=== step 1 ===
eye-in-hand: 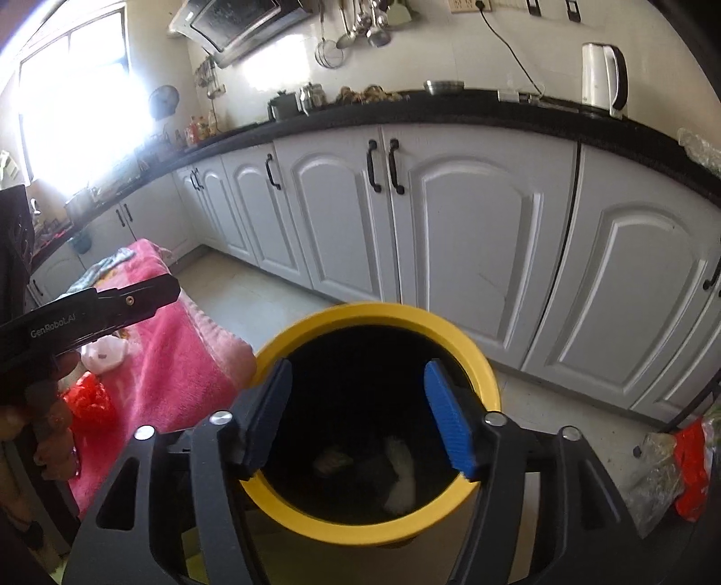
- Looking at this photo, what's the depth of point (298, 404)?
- 0.358 m
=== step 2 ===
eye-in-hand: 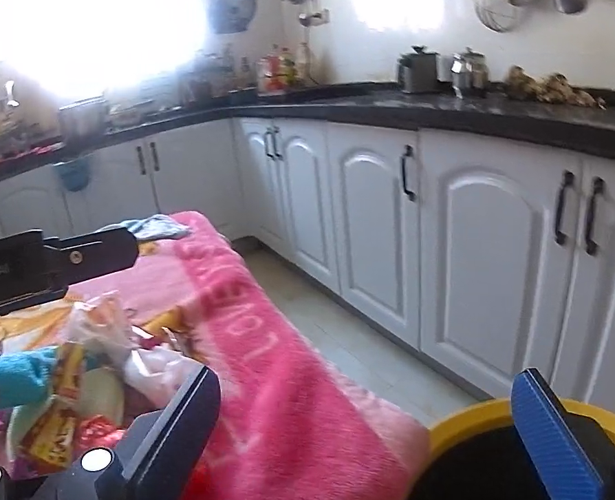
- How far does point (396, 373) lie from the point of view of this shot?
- 1.178 m
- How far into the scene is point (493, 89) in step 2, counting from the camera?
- 1.113 m
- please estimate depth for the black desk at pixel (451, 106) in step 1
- 0.376 m
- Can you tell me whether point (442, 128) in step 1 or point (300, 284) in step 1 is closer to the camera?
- point (442, 128) in step 1
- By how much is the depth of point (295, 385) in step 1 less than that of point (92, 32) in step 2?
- 1.535 m
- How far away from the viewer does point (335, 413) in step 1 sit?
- 0.411 m
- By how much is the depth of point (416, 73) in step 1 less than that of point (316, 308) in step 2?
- 0.773 m
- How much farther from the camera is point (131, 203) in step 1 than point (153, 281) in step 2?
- 0.625 m
